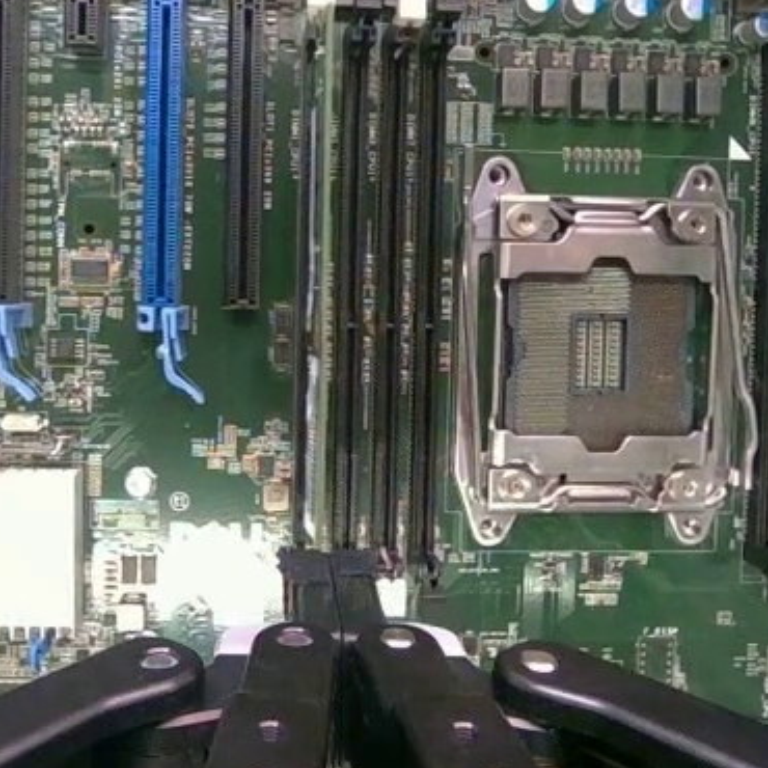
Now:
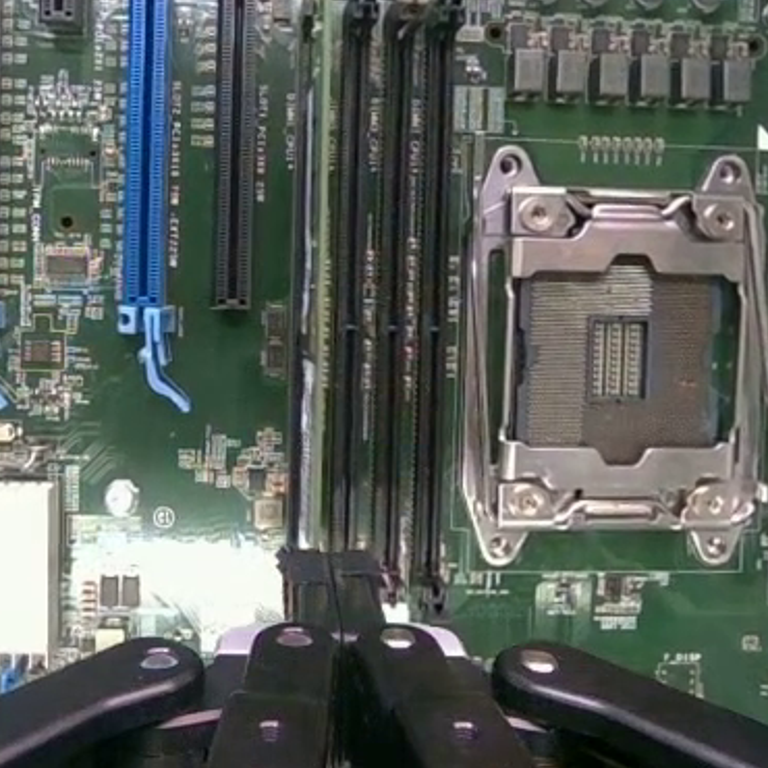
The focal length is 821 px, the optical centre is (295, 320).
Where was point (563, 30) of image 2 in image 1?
[547, 49]
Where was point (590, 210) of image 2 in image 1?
[573, 216]
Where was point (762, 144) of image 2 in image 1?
[733, 154]
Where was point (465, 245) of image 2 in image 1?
[457, 249]
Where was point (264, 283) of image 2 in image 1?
[271, 284]
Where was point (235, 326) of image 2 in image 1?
[245, 325]
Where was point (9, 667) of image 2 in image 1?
[38, 639]
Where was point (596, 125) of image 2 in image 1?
[578, 137]
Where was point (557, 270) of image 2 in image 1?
[542, 272]
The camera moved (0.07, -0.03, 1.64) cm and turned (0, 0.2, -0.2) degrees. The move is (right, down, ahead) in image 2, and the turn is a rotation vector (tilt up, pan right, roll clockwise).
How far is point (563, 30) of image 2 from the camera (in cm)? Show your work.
Match in image 1: (547, 49)
Lens distortion: small
Corrected for the turn = (547, 49) rotated by (0, -0.2, 0.2) degrees = (545, 50)
Disparity in y = 50 − 30 = 20 px
Pixels from centre = 50 − 320 = -270 px
Depth = (focal length × move down − pixels from centre × move ahead) ÷ disparity = (821 × (-0.03) − (-270) × 1.64) ÷ 20 = (-24.63 − (-442.8)) ÷ 20 = 418.17 ÷ 20 = 20.9 cm
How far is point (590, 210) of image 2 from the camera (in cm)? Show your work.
Match in image 1: (573, 216)
Lens distortion: small
Corrected for the turn = (573, 216) rotated by (0, -0.2, 0.2) degrees = (570, 217)
Disparity in x = 570 − 590 = -20 px
Pixels from centre = 570 − 295 = 275 px
Depth = (focal length × move right − pixels from centre × move ahead) ÷ disparity = (821 × 0.07 − 275 × 1.64) ÷ (-20) = (57.47 − 451) ÷ (-20) = -393.53 ÷ (-20) = 19.7 cm
